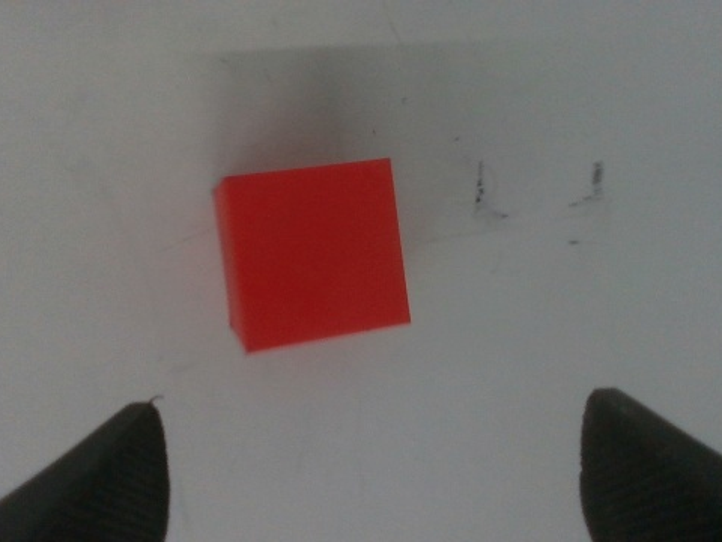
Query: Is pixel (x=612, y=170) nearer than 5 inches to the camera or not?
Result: No.
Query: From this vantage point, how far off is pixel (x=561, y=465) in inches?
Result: 10.7
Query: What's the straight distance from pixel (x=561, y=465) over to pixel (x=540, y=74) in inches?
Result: 6.0
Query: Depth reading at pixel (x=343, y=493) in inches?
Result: 9.8
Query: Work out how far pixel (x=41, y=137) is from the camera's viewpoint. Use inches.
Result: 8.7
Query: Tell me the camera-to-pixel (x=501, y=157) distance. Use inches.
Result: 10.2
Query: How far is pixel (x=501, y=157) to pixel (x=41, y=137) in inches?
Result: 6.3
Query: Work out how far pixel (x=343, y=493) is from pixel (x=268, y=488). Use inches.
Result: 1.1
